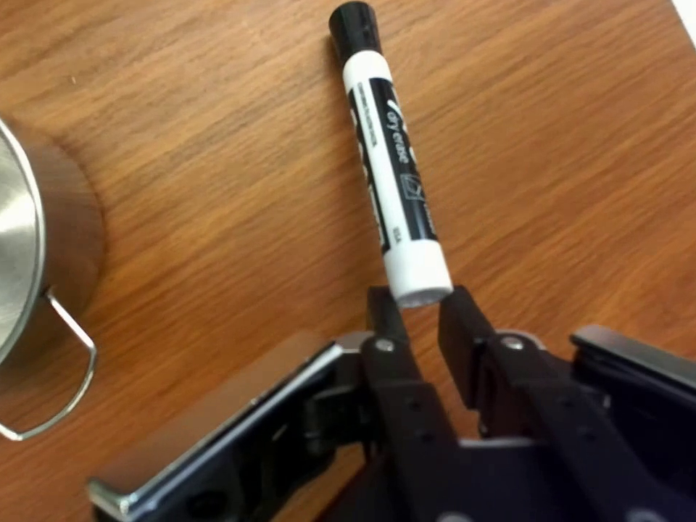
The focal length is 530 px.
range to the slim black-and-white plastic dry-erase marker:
7.0 in
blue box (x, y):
can't see any blue box
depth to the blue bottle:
no blue bottle visible
